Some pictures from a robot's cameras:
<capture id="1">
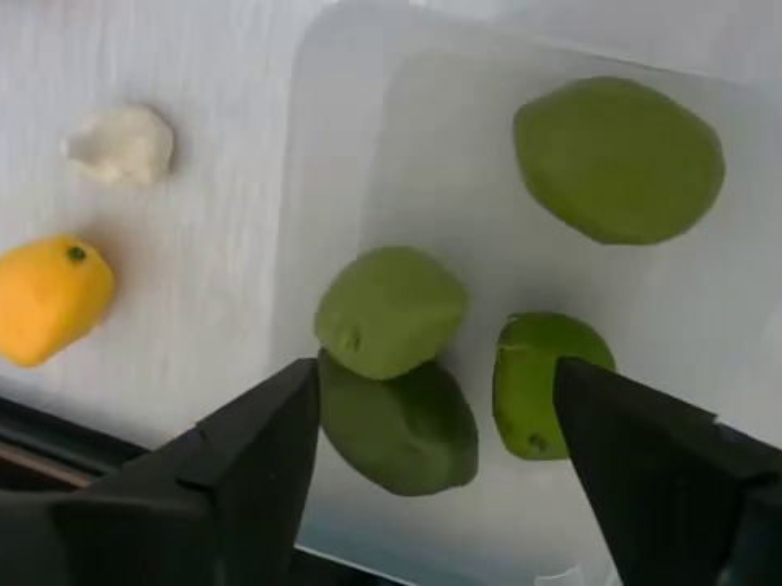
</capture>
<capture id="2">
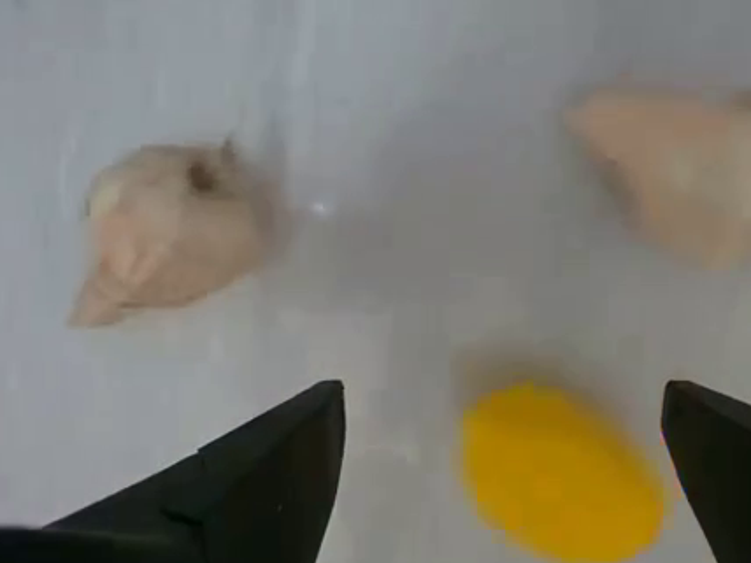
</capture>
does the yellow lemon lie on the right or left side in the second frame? Right
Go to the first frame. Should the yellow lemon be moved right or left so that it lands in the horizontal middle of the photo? Right
